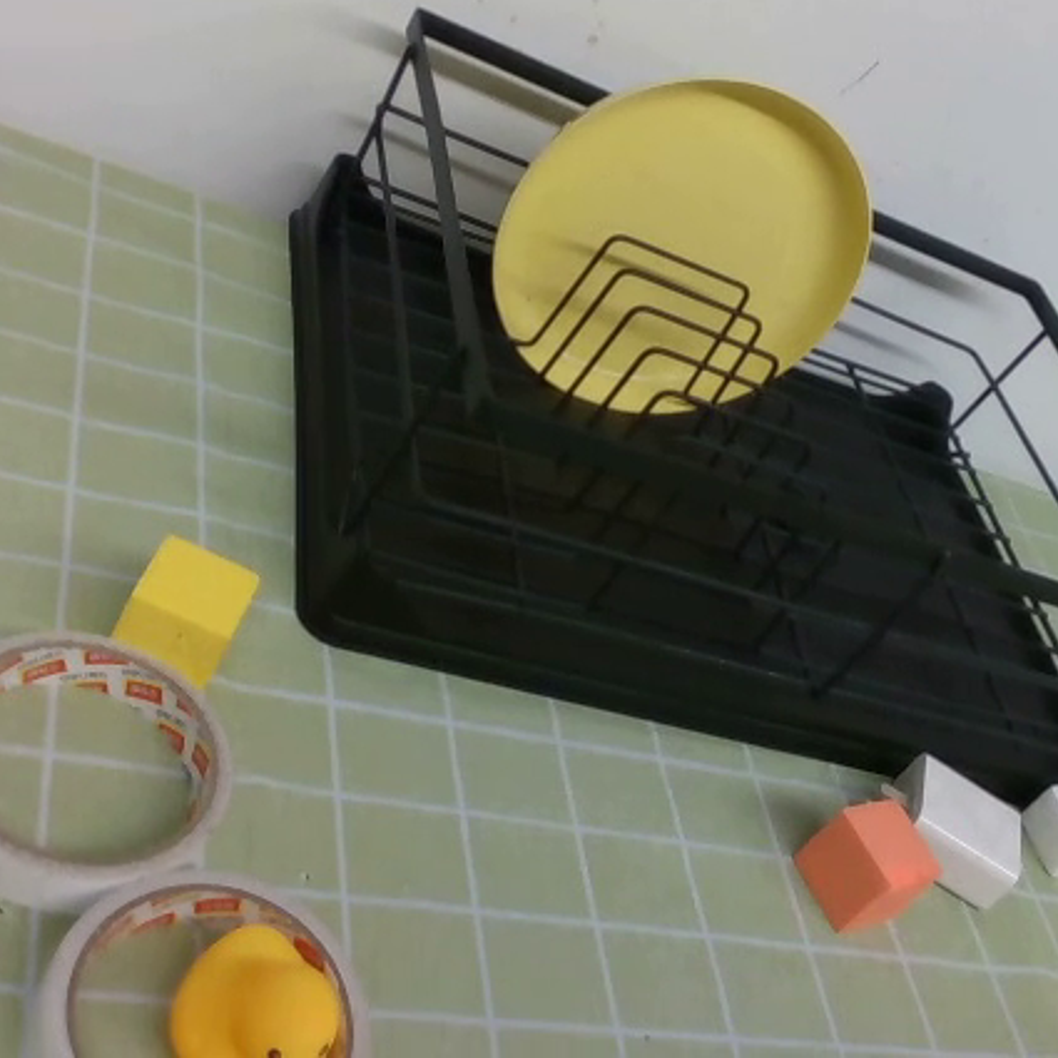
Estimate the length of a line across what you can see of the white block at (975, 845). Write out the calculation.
Physical size ≈ 5.6 cm
Opposite edges: (910, 804), (1019, 874)
Size in the image = √((1019 − 910)² + (874 − 804)²) = 130 px
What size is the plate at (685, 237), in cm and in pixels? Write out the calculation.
Physical size ≈ 18.7 cm
Opposite edges: (496, 246), (867, 246)
Size in the image = 867 − 496 = 371 px
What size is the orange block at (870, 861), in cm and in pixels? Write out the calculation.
Physical size ≈ 4.9 cm
Opposite edges: (814, 897), (917, 833)
Size in the image = √((917 − 814)² + (897 − 833)²) = 121 px
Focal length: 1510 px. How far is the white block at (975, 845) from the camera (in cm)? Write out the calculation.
Depth = focal length × physical size / size in the image = 1510 × 5.6 / 130 = 65.0 cm
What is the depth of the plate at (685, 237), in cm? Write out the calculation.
Depth = focal length × physical size / size in the image = 1510 × 18.7 / 371 = 76.1 cm
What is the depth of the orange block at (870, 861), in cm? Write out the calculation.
Depth = focal length × physical size / size in the image = 1510 × 4.9 / 121 = 61.1 cm
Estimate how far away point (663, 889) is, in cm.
57.1
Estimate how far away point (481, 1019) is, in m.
0.490
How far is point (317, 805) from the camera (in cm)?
51.7
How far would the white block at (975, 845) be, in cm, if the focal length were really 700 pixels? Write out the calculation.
Depth = focal length × physical size / size in the image = 700 × 5.6 / 130 = 30.2 cm
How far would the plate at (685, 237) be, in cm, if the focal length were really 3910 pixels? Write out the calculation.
Depth = focal length × physical size / size in the image = 3910 × 18.7 / 371 = 197.1 cm
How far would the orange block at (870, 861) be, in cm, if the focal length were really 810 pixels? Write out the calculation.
Depth = focal length × physical size / size in the image = 810 × 4.9 / 121 = 32.8 cm
